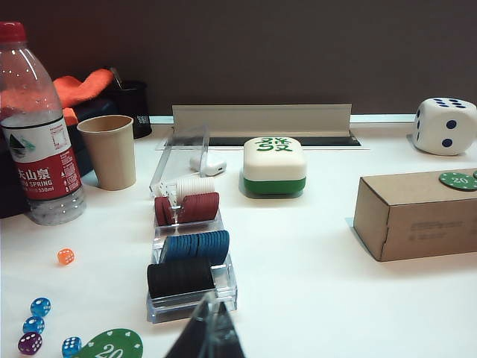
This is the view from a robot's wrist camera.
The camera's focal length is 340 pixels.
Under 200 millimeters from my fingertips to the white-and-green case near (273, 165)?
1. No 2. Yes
1. No
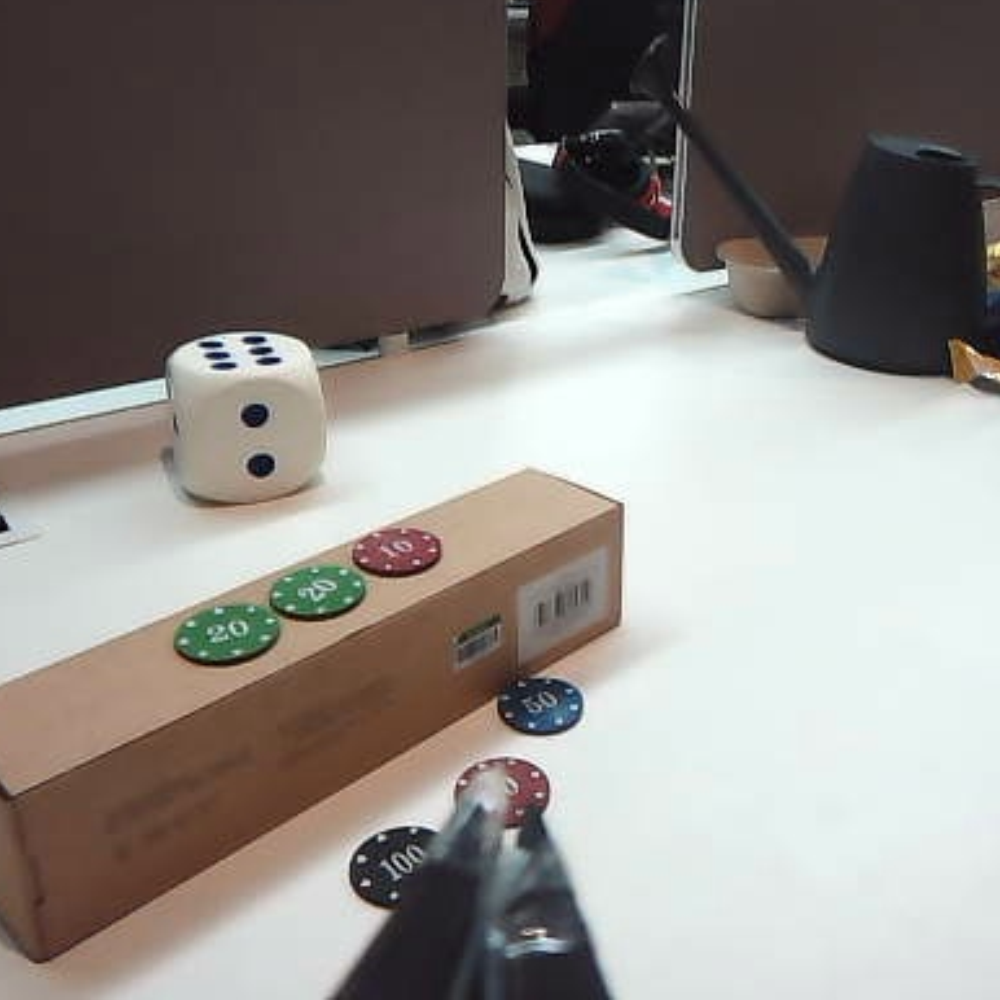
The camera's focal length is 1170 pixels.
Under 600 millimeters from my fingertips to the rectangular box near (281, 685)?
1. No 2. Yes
2. Yes
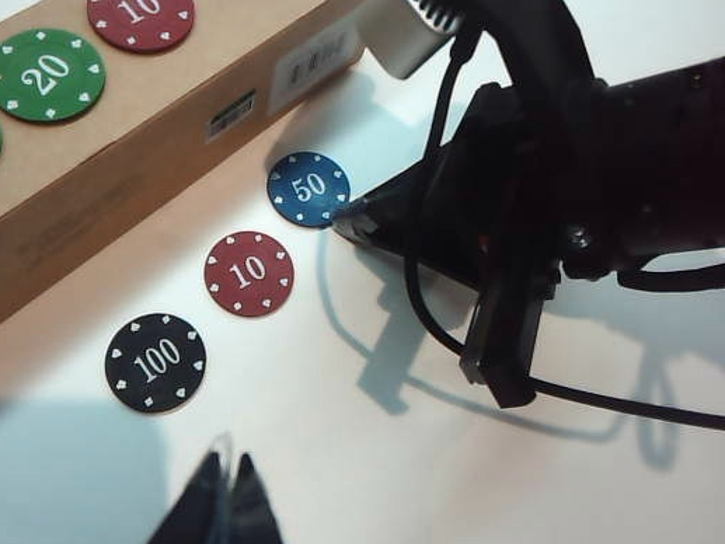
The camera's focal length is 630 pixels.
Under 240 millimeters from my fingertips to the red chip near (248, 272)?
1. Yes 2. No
1. Yes
